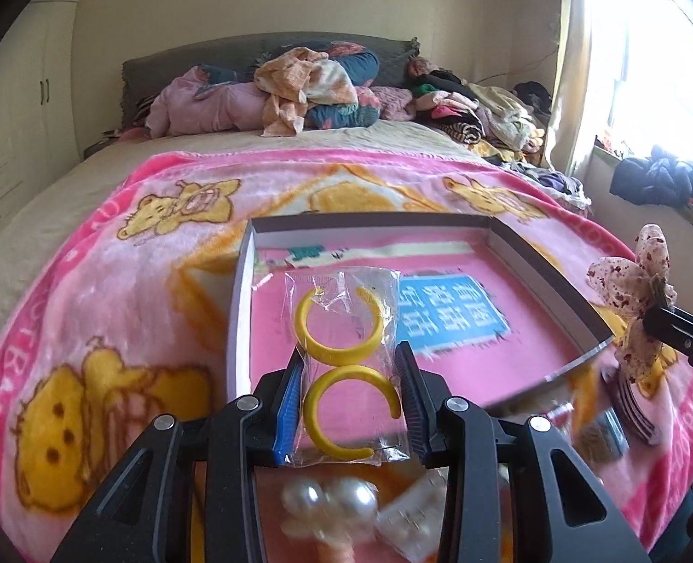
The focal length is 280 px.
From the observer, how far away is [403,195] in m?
0.452

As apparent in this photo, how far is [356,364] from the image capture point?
0.097 m

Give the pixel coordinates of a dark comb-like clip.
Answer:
(627,404)

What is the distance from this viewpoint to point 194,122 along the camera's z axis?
97.9 centimetres

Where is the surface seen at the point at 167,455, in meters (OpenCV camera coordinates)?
(-0.045, 0.043, 0.050)

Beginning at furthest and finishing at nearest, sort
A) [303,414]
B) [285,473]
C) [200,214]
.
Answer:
[200,214]
[285,473]
[303,414]

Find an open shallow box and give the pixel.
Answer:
[243, 302]

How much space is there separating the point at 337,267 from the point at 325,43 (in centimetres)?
140.5

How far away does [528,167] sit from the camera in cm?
133.0

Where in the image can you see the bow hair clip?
(637, 289)

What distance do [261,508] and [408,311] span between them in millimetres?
182

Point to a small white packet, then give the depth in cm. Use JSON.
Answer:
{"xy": [416, 514], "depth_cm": 10.4}

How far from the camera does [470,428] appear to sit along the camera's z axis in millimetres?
63

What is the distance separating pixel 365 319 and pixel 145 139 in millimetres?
1633

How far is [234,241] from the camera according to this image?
30.5 cm

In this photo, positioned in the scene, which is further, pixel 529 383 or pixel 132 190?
pixel 132 190

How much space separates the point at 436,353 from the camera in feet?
0.649

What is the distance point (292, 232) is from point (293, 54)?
1.102 m

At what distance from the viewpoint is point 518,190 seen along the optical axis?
1.882ft

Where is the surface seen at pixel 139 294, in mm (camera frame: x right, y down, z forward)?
(-204, 13, 226)

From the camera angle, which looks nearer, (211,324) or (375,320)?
(375,320)

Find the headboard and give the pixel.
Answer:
[213, 54]
